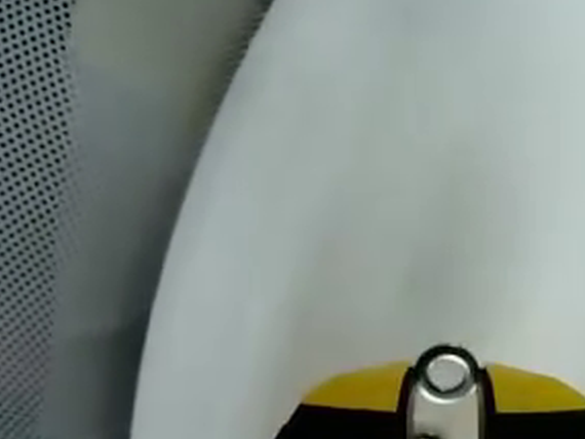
In this image, the depth of the spot at pixel (107, 19) is roughly 6 inches.
The camera sees the spot at pixel (423, 321) at a depth of 5 inches.
The spot at pixel (257, 337) sits 6 inches from the camera.
The straight-line distance between the spot at pixel (481, 60) and the spot at pixel (107, 19) is 6 inches.
From where the picture was taken, the spot at pixel (481, 60) is about 6 inches away.
The actual distance between the spot at pixel (397, 136) and the spot at pixel (257, 337) is close to 3 inches.
The camera is separated from the spot at pixel (81, 87) by 6 inches.
